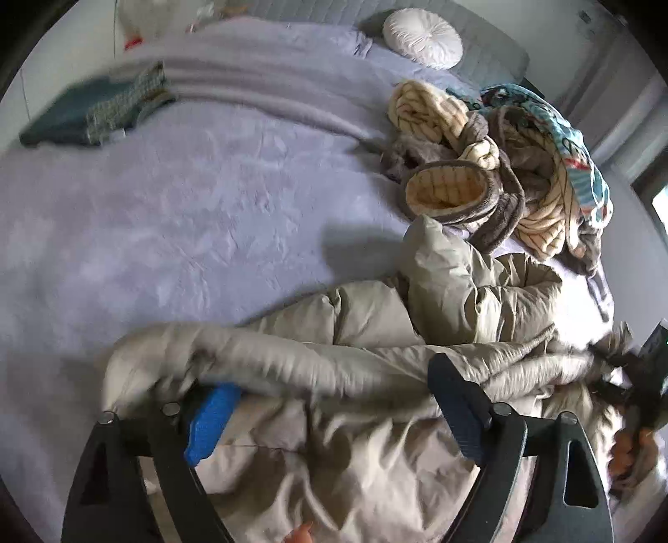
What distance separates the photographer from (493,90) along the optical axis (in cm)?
35.1

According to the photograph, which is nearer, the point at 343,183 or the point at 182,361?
the point at 182,361

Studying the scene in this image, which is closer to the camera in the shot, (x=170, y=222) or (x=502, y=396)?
(x=502, y=396)

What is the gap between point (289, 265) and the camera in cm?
22.1

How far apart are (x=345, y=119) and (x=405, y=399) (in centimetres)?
39.5

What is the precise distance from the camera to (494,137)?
0.332 m

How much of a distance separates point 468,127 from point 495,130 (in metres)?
0.083

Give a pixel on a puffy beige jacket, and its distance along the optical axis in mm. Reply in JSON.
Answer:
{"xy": [376, 333], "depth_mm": 174}

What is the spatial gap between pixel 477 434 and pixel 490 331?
6.06 inches

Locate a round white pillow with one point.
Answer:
(421, 37)

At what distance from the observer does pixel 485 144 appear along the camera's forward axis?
0.955 feet

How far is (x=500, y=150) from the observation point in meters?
0.316

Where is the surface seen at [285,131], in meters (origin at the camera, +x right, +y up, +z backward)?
(-0.074, 0.218, -0.313)

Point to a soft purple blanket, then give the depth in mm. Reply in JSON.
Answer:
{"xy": [175, 217], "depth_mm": 206}

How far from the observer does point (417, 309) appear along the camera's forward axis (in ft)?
0.596

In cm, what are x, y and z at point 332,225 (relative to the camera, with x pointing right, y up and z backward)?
(-0.6, 6.0, -25.4)

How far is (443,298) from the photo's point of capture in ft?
0.574

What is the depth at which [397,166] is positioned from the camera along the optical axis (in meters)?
0.304

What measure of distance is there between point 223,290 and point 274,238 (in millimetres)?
68

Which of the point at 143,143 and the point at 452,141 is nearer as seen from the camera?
the point at 143,143
